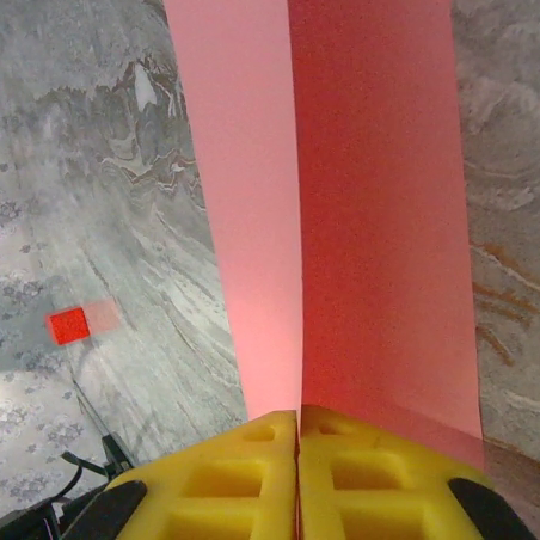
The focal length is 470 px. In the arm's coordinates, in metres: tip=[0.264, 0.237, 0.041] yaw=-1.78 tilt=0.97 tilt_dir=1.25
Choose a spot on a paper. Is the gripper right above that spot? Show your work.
Paper: pixel (327, 182)
Spot straight below the gripper: (352, 402)
Gap right in the picture ≈ -0.013 m
Gap up in the picture ≈ 0.046 m
Picture right, in the arm's axes = (cos(yaw), sin(yaw)) = (cos(-1.78), sin(-1.78)) = (-0.208, -0.978)
Picture up, in the arm's axes = (-sin(yaw), cos(yaw)) = (0.978, -0.208)
Move = gap right * picture right + gap up * picture up = -0.013 * (-0.208, -0.978) + 0.046 * (0.978, -0.208) = (0.048, 0.003) m
Target = tip + move = (0.264, 0.237) + (0.048, 0.003) = (0.312, 0.240) m
Distance to move = sqrt(0.048^2 + 0.003^2) = 0.048 m
Lined up (within 0.02 m)? 0.048 >= 0.02, so no
